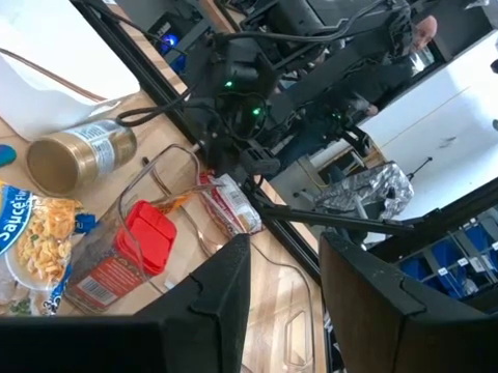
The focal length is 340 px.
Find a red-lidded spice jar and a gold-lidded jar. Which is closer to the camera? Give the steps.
Red-lidded spice jar: pixel (110, 273), depth ≈ 26.1 cm
Gold-lidded jar: pixel (74, 155), depth ≈ 30.8 cm
Comparison: 26.1 < 30.8
Closer to the camera: red-lidded spice jar
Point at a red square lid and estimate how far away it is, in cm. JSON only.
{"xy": [151, 228], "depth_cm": 29.1}
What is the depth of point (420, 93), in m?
4.181
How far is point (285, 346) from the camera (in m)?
0.509
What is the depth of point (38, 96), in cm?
32.0
